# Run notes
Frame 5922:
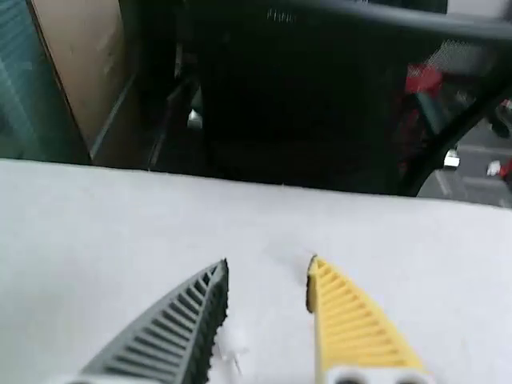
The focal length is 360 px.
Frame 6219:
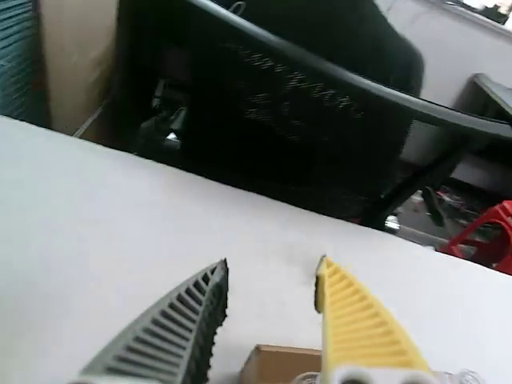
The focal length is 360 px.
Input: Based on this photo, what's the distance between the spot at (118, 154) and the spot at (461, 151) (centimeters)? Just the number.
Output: 47.6
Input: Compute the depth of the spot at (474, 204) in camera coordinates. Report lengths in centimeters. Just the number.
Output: 215.6
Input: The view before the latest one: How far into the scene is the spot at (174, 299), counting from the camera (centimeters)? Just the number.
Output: 9.8
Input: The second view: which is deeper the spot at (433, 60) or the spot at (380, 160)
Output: spot at (433, 60)
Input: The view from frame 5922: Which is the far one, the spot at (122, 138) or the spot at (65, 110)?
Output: spot at (122, 138)
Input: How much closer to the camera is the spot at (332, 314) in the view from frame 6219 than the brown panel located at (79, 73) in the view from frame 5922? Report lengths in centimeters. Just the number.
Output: 92.0
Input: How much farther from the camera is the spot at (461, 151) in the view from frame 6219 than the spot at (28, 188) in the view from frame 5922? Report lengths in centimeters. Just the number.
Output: 14.4
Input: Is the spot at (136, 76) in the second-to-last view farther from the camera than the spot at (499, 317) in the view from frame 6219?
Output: yes
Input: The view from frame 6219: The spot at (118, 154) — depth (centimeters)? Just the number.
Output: 44.7
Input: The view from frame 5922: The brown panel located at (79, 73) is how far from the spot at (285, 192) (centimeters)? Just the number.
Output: 86.8
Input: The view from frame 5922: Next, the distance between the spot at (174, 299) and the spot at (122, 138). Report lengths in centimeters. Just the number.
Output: 133.3
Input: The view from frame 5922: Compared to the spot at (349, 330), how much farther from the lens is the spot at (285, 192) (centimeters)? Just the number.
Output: 32.7
